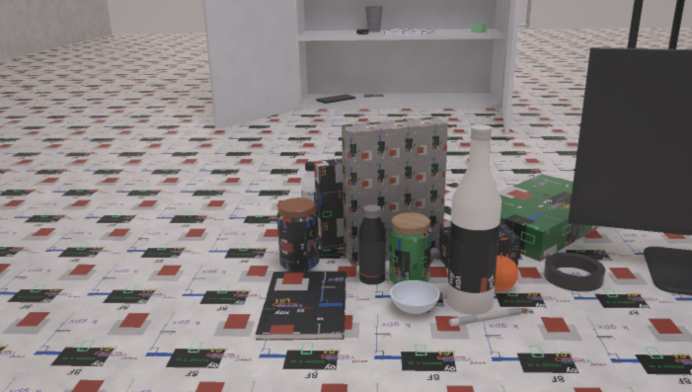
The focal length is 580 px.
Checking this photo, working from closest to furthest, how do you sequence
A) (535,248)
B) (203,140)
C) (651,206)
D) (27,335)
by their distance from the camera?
1. (27,335)
2. (651,206)
3. (535,248)
4. (203,140)

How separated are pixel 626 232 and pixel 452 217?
52.1cm

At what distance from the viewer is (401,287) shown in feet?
3.207

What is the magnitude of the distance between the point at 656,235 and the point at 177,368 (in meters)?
0.971

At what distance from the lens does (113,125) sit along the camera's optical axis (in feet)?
7.068

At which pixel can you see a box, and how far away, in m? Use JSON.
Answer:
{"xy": [393, 175], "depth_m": 1.052}

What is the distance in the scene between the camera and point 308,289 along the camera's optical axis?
0.998 metres

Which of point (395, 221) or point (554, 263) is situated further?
point (554, 263)

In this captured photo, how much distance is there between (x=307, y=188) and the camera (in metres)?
1.235

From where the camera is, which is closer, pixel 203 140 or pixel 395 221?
pixel 395 221

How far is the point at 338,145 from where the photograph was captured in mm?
1856

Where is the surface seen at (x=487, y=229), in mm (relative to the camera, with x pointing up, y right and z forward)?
(-51, 215, 881)

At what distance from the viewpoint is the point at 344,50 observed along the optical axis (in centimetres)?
249.4

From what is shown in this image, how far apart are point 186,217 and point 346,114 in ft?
3.506

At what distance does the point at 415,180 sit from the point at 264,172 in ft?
2.166

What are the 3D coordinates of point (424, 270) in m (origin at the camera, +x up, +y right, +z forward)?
(-0.128, 0.137, 1.004)

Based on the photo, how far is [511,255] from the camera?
1059 mm

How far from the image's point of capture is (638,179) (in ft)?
3.311

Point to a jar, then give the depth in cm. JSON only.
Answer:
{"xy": [298, 234], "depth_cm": 104.7}

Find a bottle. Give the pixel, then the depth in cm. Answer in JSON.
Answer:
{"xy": [372, 247], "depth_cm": 100.3}
